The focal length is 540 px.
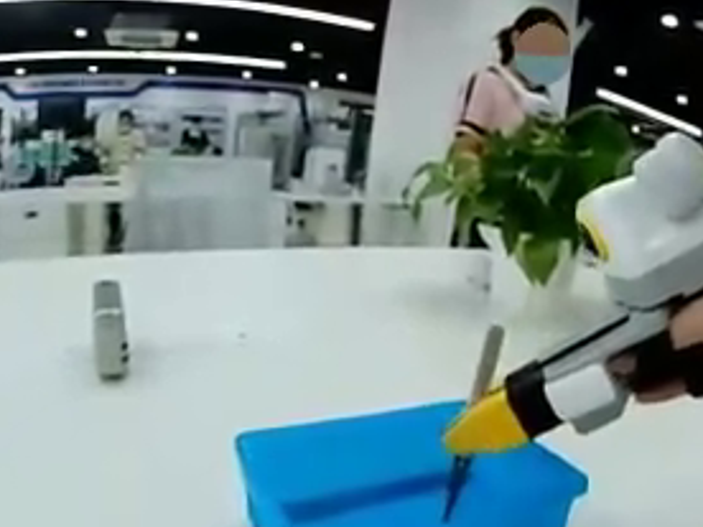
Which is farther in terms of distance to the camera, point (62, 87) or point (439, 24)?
point (62, 87)

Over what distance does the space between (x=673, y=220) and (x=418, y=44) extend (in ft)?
11.468

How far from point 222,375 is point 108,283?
0.165 m

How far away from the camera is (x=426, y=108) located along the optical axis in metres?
3.281

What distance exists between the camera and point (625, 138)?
2.338 feet

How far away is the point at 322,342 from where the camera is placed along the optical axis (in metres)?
0.621

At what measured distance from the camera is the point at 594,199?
25.0cm

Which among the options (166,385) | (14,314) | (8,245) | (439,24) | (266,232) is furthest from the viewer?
(439,24)

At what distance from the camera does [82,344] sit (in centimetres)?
55.5

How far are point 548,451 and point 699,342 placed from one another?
113 millimetres

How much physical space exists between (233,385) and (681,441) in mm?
418

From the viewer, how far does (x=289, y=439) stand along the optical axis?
0.299m

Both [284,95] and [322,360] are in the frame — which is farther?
[284,95]

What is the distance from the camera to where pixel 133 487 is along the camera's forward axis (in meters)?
0.314

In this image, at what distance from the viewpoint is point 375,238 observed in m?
3.622

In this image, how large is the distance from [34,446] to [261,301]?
45.2cm

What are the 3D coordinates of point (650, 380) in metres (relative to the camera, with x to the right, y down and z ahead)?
(0.145, 0.056, 0.229)

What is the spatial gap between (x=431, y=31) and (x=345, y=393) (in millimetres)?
3263

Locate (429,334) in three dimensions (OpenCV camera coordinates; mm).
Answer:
(98, 90, 671)

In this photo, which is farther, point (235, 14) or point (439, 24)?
point (235, 14)

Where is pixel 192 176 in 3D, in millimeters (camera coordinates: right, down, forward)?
(-532, -289, 1715)

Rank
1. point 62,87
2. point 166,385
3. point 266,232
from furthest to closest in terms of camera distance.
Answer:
1. point 62,87
2. point 266,232
3. point 166,385

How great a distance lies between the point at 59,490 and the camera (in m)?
0.296
